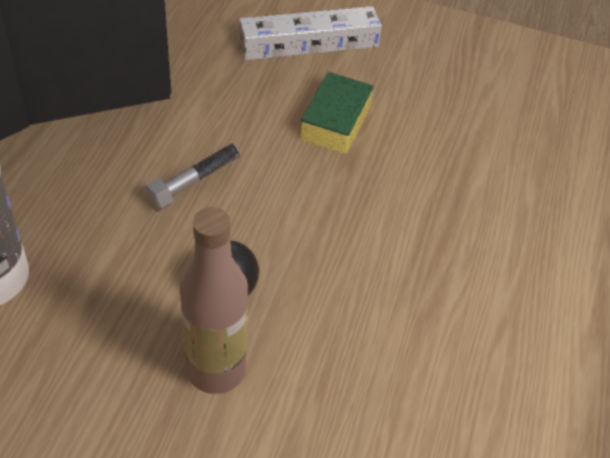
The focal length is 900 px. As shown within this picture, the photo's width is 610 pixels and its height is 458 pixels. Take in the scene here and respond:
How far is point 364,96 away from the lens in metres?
1.12

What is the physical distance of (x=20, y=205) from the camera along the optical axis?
1033mm

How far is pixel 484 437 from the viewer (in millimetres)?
883

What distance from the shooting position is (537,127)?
3.812ft

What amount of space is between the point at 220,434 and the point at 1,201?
0.30 meters

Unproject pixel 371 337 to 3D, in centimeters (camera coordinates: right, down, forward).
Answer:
(6.9, 11.3, 94.7)

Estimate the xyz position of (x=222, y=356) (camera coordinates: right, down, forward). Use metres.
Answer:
(-0.076, 0.118, 0.844)

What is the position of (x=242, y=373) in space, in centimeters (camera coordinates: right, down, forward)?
(-6.1, 14.2, 89.9)

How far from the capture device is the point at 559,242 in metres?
1.04

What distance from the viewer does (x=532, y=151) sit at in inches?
44.64

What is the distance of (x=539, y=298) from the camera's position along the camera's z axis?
99.0cm

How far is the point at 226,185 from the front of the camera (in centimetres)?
106.9

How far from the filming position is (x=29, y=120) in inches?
43.54
